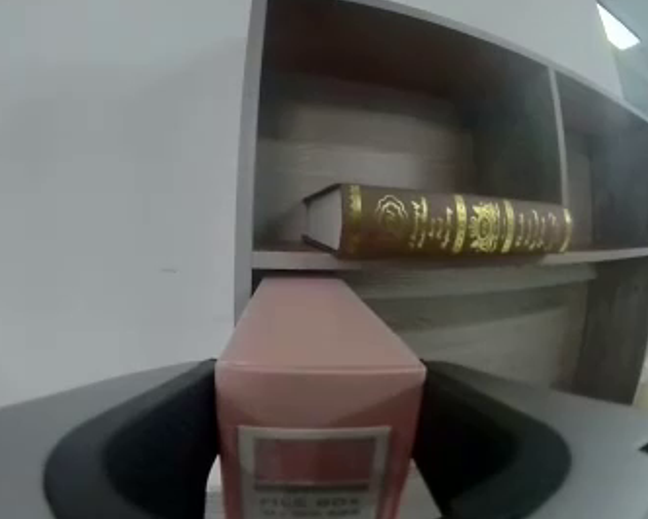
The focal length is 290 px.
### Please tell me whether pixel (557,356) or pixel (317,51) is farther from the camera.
Pixel (557,356).

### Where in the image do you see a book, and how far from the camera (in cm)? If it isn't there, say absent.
(455,223), 19.1 centimeters

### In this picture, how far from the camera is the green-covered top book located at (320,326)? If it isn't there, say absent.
absent

